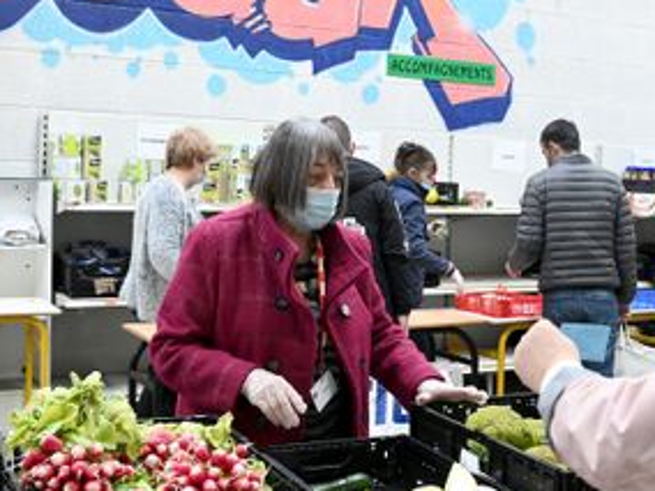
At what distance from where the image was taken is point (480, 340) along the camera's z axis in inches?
290

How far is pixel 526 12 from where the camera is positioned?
713 cm

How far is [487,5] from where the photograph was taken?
700 cm

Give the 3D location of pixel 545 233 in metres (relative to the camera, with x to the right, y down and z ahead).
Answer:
(1.05, -0.06, 4.85)

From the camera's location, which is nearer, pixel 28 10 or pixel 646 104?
pixel 28 10

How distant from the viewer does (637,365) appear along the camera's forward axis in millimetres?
6803

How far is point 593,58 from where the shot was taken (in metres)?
7.43

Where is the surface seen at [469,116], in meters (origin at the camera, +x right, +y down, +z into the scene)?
(0.98, -0.89, 6.98)

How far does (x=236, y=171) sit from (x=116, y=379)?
140 cm

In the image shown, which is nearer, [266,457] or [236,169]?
[266,457]

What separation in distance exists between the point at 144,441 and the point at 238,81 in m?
4.54

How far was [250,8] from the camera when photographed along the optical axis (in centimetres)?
618

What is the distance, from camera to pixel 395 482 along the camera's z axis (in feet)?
6.85

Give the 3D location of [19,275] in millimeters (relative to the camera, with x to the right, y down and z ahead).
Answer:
(-1556, 151, 5242)

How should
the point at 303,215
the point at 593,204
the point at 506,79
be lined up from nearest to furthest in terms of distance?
the point at 303,215 → the point at 593,204 → the point at 506,79

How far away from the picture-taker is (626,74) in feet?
24.8

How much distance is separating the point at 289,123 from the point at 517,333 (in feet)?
16.3

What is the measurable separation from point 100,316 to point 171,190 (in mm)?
1710

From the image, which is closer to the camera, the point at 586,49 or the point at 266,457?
the point at 266,457

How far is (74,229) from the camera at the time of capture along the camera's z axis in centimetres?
586

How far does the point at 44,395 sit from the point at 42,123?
410 cm

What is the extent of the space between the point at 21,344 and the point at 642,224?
474 cm

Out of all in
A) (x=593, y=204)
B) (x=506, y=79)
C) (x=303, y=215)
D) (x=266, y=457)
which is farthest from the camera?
(x=506, y=79)
